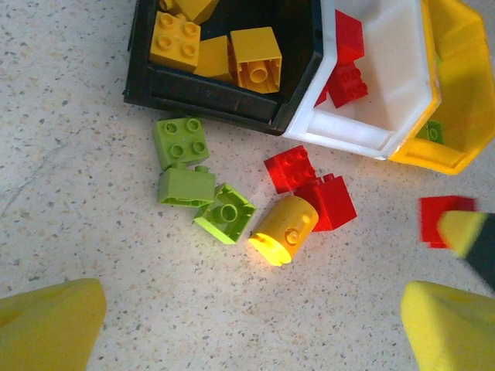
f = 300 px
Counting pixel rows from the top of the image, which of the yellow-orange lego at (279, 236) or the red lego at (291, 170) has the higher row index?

the yellow-orange lego

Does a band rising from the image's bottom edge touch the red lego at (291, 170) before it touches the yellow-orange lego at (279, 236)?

no

